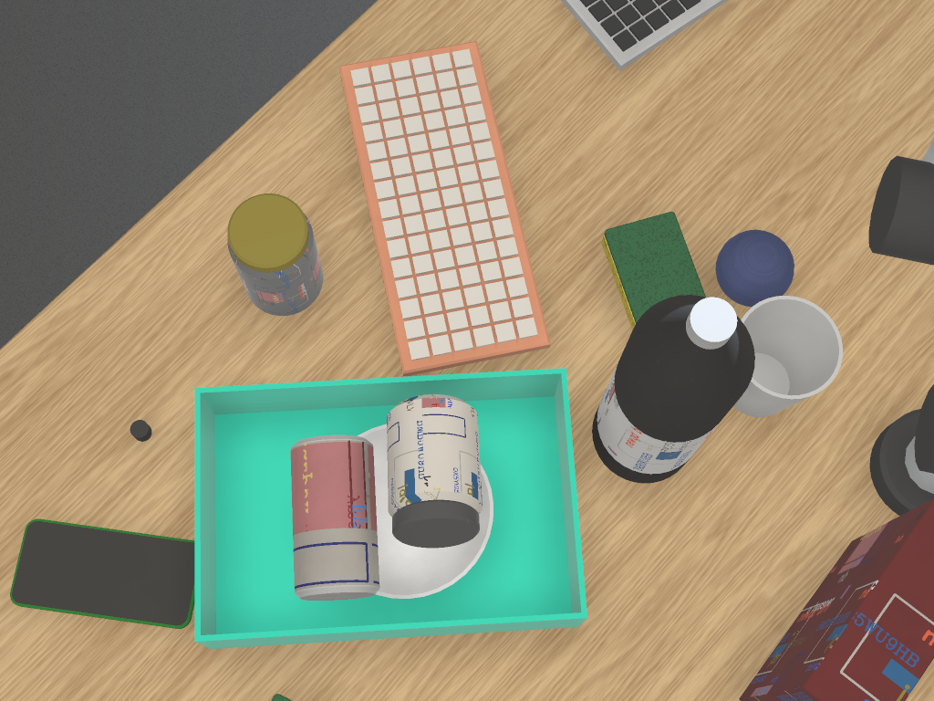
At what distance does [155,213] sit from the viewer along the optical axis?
119.3 centimetres

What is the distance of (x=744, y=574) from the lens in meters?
1.108

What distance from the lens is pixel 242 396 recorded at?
108.6 cm

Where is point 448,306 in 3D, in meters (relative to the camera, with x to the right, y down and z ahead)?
(-0.016, -0.038, 1.154)

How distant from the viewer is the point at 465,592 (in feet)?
3.599

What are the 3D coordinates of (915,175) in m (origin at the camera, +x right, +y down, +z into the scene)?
(0.319, -0.124, 0.946)

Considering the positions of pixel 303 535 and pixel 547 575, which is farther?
pixel 547 575

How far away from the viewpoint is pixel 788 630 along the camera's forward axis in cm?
109.2

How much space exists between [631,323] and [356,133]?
0.302m

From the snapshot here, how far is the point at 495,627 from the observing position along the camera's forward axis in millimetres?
1052

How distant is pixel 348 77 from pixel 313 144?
0.231 feet

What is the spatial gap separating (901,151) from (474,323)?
0.430 meters

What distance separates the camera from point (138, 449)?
1130 mm

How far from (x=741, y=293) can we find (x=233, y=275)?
0.443 meters

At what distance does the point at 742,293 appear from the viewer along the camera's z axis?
1132 mm

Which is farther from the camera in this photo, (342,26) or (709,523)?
(342,26)

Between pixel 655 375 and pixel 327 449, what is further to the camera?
pixel 327 449
